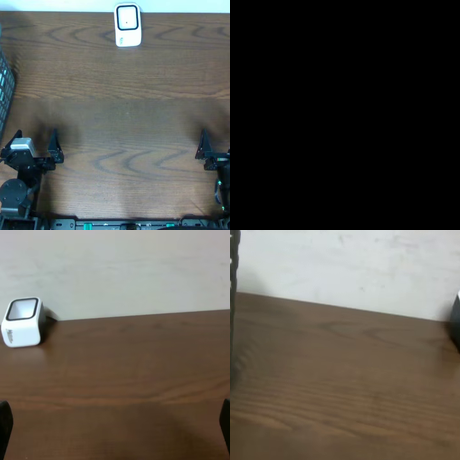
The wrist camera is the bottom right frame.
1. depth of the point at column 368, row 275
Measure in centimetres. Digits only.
58.8
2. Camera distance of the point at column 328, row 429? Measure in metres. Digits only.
0.319
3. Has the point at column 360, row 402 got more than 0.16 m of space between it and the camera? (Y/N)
Y
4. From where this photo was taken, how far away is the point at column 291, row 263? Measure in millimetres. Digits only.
584
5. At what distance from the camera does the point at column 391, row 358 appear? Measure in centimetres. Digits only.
46.6
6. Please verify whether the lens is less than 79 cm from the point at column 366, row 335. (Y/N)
Y
